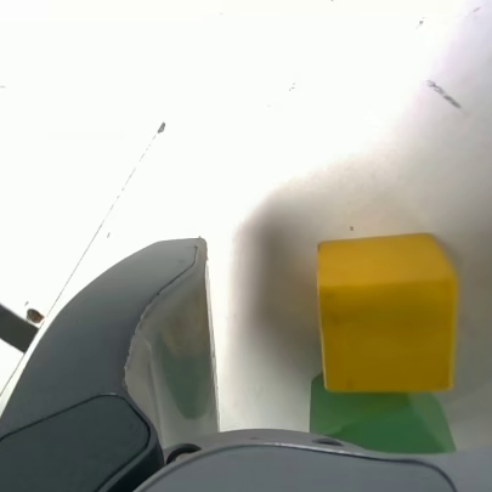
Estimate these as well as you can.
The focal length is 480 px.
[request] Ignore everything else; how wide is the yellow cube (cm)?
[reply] 3.9 cm
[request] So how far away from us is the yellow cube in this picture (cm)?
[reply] 14.1 cm
